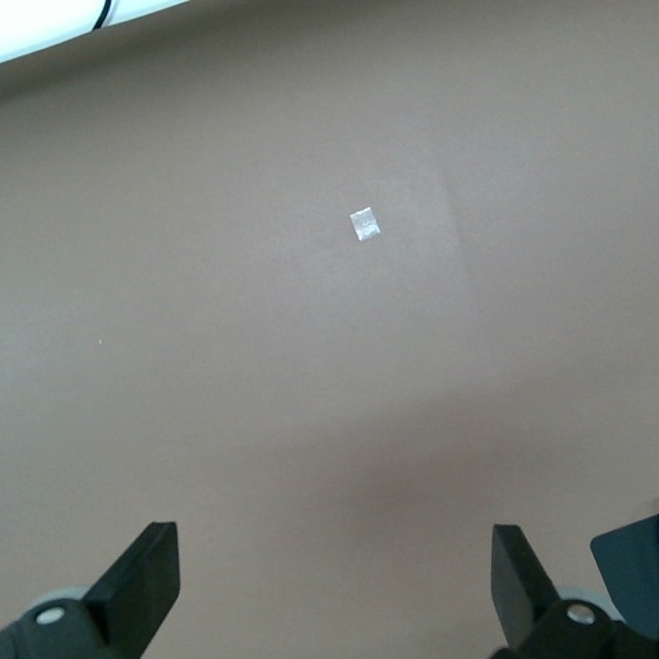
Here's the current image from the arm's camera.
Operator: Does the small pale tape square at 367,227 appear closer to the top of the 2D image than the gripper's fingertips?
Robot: yes
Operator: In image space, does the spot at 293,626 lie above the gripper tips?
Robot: no
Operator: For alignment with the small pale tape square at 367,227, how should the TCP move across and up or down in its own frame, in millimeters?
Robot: right: 7 mm, up: 142 mm
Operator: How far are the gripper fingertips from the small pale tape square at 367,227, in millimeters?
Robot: 443 mm
